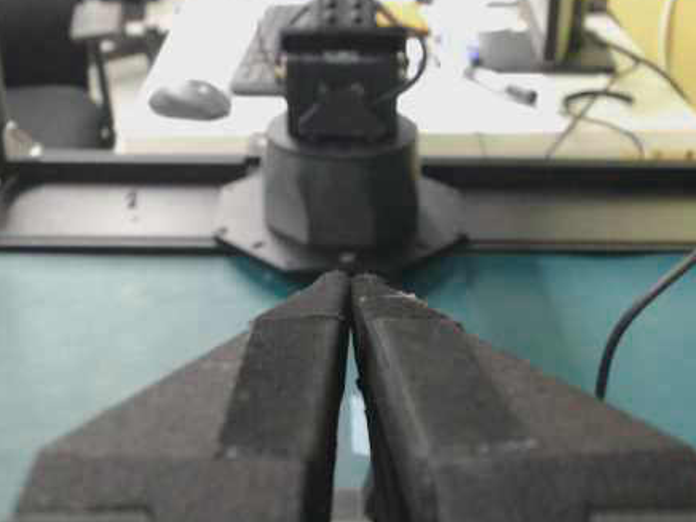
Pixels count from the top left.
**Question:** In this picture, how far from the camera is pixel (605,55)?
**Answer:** About 1.368 m.

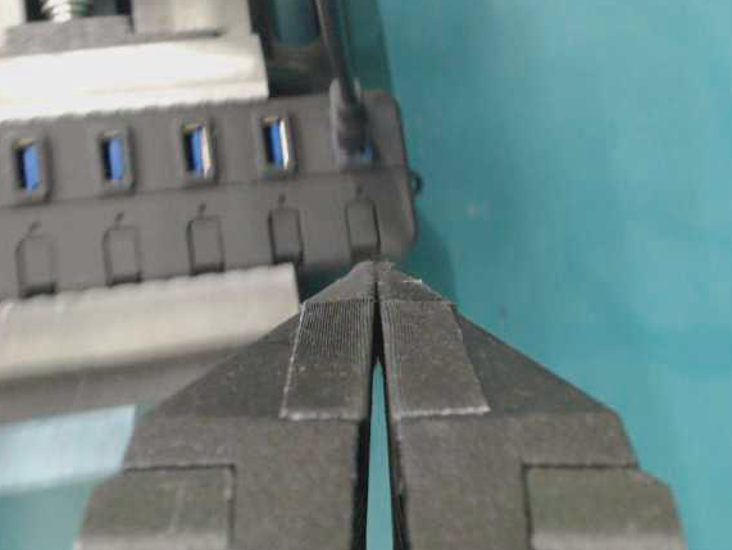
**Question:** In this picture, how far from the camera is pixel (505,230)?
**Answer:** About 0.280 m.

